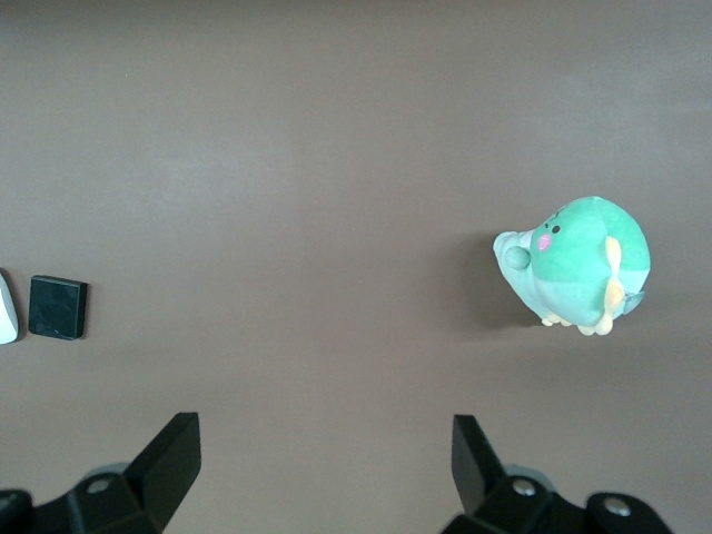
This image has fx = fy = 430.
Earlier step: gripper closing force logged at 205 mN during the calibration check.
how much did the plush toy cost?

Can't tell the plush toy's price from a photo.

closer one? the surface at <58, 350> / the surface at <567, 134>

the surface at <567, 134>

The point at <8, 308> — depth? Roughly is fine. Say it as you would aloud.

twenty-four inches

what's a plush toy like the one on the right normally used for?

It's normally for cuddling, playing with or decoration.

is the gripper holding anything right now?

No, there's nothing between its fingers.

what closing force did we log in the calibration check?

205 mN

